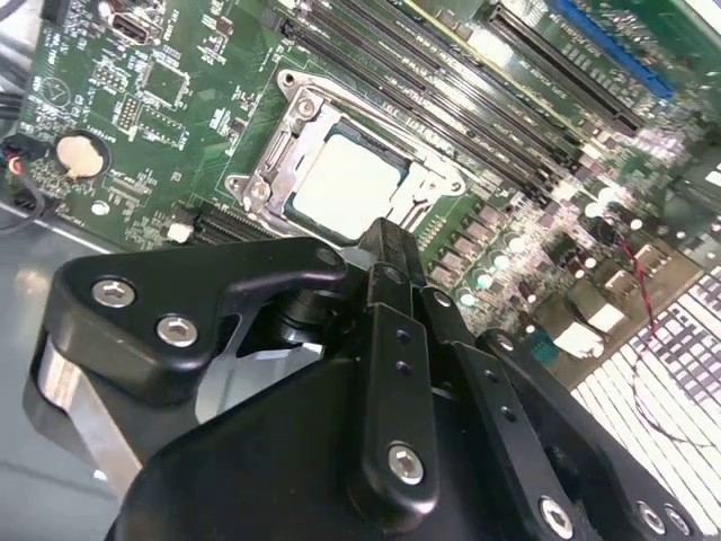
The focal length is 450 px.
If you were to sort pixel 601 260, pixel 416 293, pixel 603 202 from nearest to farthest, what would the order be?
pixel 416 293
pixel 603 202
pixel 601 260

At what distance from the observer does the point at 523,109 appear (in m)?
0.206

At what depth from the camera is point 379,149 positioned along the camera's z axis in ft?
0.696

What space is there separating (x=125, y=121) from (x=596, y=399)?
0.274 metres

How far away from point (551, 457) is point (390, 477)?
0.052m

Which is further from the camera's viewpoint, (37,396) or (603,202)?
(603,202)

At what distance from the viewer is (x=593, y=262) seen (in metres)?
0.239

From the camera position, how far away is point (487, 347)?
0.376 feet

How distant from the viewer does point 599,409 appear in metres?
0.231

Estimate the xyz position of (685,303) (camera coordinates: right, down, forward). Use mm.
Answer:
(160, 17, 216)

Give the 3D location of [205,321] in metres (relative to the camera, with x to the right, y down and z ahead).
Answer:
(-0.026, 0.009, 0.074)

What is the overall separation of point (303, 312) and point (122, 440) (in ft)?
0.169

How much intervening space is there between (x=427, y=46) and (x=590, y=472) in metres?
0.172

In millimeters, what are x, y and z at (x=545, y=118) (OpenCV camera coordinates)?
(88, -70, 209)

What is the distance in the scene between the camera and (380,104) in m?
0.203

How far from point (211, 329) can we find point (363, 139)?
15.6cm

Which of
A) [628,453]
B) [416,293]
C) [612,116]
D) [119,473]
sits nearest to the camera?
[119,473]

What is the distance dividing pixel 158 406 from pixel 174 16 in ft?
0.581

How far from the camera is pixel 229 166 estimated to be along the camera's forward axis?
0.217 metres

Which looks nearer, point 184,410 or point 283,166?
point 184,410

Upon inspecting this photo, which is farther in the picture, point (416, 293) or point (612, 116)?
point (612, 116)

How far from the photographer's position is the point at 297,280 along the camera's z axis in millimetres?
101

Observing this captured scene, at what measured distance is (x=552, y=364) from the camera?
0.885 ft
